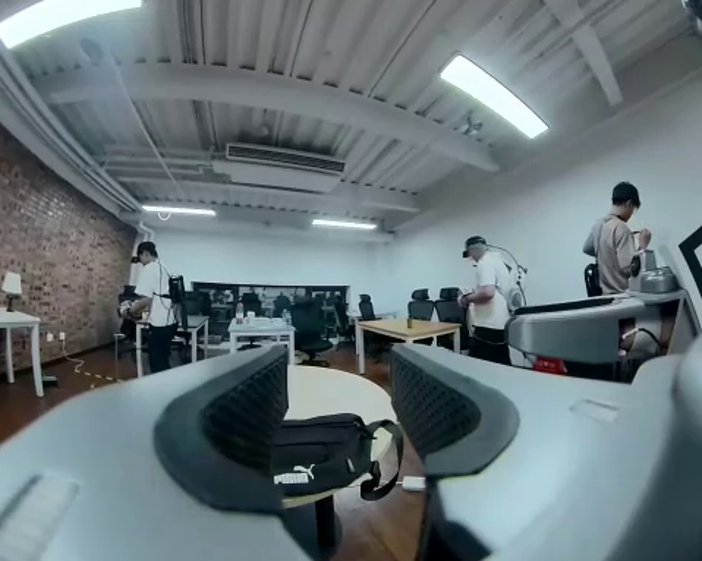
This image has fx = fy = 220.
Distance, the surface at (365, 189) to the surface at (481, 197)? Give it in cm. About 184 cm
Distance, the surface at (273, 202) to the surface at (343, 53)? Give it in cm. About 324 cm
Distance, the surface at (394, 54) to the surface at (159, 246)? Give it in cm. About 500 cm
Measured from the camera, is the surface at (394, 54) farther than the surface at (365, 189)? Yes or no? No
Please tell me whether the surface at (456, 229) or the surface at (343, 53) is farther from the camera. The surface at (456, 229)
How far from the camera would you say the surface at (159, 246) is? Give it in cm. About 353 cm
